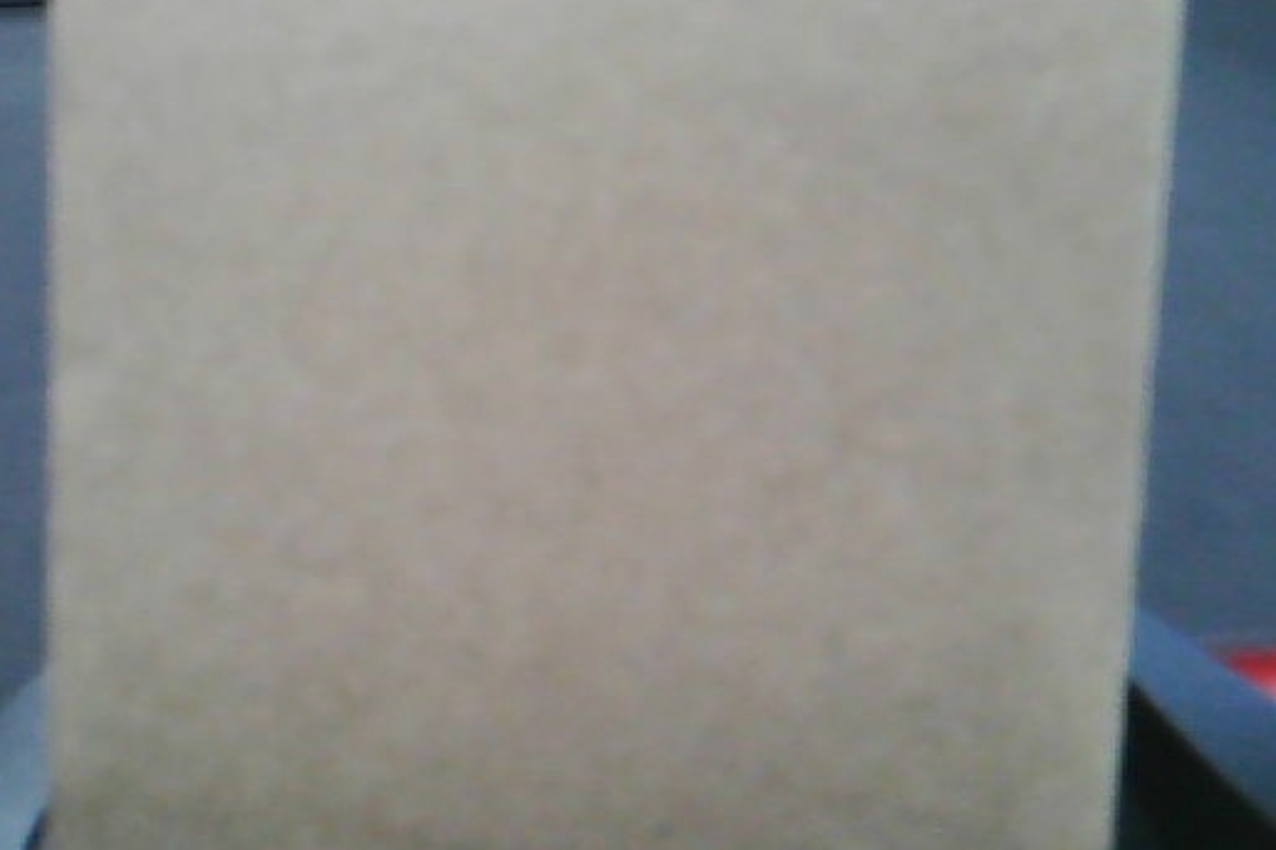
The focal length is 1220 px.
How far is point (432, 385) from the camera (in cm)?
6.9
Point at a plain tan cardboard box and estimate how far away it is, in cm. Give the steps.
Position in the image: (610, 127)
Edges: (55, 299), (1150, 299)
Size in pixels = 1150 − 55 = 1095 px
Physical size ≈ 6.2 cm
Distance from the camera = focal length × physical size ÷ size in pixels = 1220 × 6.2 ÷ 1095 = 6.9 cm
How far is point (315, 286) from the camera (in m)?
0.069
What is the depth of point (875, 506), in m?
0.070
